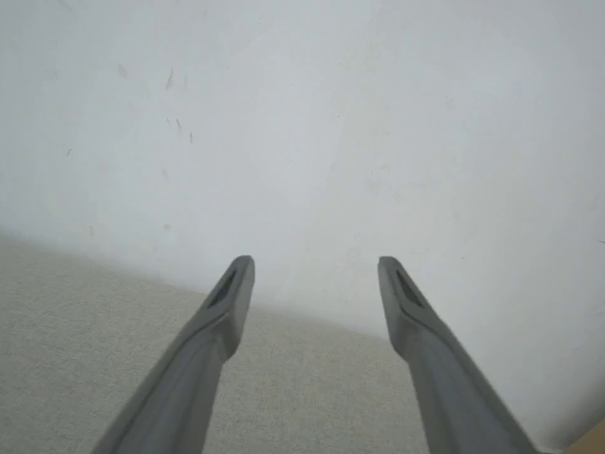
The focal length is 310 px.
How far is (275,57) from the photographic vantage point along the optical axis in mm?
392

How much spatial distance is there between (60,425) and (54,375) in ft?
0.20

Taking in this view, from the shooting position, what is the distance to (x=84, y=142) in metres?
0.47

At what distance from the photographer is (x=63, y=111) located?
45.7 cm

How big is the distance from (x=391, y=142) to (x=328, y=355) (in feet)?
0.99

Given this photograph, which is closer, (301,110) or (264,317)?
(301,110)

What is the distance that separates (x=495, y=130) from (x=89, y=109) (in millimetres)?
544

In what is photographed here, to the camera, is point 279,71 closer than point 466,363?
No

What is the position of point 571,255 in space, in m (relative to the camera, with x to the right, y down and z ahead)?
(0.391, 0.039, 0.415)

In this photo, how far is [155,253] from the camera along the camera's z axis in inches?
20.30

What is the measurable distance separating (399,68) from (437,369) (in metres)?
0.39

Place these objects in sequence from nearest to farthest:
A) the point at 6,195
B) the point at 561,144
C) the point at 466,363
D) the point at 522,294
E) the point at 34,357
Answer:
1. the point at 466,363
2. the point at 34,357
3. the point at 561,144
4. the point at 522,294
5. the point at 6,195

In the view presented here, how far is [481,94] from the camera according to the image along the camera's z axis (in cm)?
37.0

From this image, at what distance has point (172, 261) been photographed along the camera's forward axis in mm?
516

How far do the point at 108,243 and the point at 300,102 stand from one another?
386mm

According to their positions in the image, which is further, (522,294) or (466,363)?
(522,294)

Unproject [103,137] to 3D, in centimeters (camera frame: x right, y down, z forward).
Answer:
(-28.4, -12.7, 46.1)

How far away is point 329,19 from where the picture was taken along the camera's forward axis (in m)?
0.37

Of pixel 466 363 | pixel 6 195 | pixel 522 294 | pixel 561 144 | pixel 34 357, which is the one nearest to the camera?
pixel 466 363

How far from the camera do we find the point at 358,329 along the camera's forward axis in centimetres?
50.9

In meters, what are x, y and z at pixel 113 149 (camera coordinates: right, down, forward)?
(-0.271, -0.111, 0.465)

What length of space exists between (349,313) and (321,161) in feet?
0.82

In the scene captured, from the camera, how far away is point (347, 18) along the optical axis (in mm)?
367
